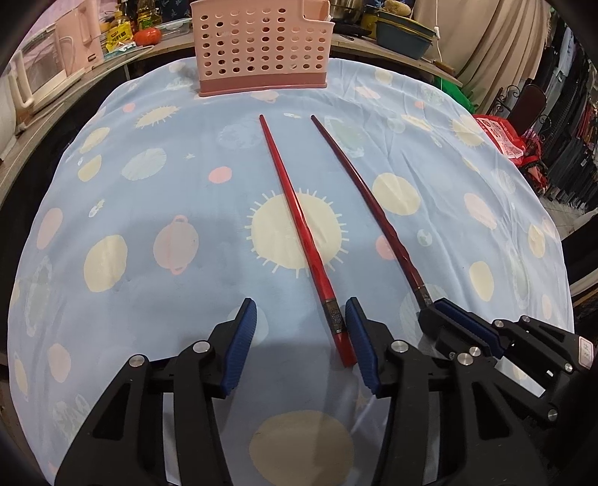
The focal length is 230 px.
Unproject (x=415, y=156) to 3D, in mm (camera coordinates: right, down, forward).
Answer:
(126, -94, 215)

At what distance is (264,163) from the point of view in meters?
0.183

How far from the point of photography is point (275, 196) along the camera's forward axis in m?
0.166

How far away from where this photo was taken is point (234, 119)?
21.4 centimetres

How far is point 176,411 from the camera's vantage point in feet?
0.150

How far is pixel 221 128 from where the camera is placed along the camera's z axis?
206mm

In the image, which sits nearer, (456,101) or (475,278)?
(475,278)

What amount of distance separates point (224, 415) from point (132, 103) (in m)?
0.403

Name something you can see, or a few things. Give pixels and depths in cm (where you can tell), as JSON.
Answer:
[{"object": "table", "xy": [149, 232], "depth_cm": 14.1}, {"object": "bright red chopstick", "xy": [299, 224], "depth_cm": 15.3}, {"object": "pink basket", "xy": [261, 45]}]

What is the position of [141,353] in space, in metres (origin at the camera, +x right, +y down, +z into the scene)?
(-0.092, 0.065, 0.100)

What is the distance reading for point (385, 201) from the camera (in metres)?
0.175

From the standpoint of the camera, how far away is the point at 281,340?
0.116m

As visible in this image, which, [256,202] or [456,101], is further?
[456,101]

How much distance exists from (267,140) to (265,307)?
0.151 m

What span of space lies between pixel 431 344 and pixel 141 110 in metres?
0.412

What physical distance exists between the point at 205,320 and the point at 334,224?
105 millimetres

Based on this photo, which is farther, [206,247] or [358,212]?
[358,212]

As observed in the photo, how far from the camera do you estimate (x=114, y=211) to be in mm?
145
